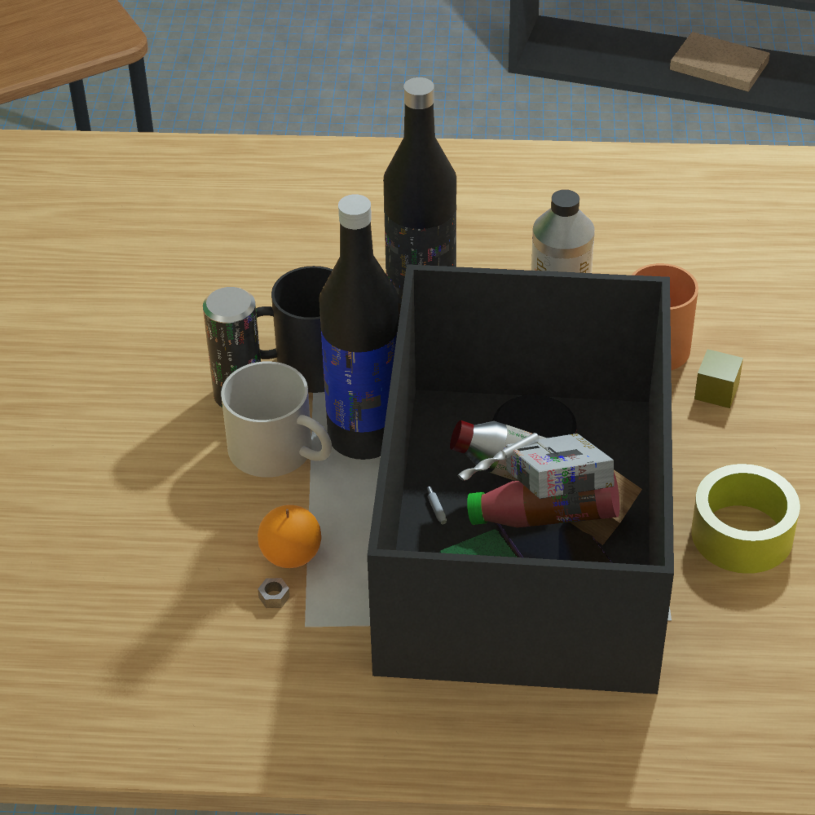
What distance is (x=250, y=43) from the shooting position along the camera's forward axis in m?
3.997

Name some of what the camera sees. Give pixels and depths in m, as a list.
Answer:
- bottle [419, 193]: 1.910 m
- box [561, 466]: 1.701 m

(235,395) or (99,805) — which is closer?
(99,805)

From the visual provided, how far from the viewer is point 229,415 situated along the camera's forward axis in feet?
6.097

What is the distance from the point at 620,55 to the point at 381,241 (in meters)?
1.900

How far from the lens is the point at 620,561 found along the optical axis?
5.941 feet

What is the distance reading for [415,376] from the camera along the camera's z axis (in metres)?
1.967

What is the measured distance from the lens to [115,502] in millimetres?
1878

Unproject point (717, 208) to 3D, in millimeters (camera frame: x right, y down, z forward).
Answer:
(362, -232, 2192)

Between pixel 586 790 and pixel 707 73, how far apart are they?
247.1cm

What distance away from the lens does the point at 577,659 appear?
66.07 inches

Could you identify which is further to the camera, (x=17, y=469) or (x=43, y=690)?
(x=17, y=469)

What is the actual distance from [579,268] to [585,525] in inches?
13.09

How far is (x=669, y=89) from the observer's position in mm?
3831

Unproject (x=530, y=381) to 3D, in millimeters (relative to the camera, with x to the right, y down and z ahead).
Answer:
(128, -28, 1957)

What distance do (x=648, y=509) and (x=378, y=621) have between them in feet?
1.110

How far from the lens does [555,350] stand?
1.923m

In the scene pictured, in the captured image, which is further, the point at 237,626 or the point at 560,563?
the point at 237,626
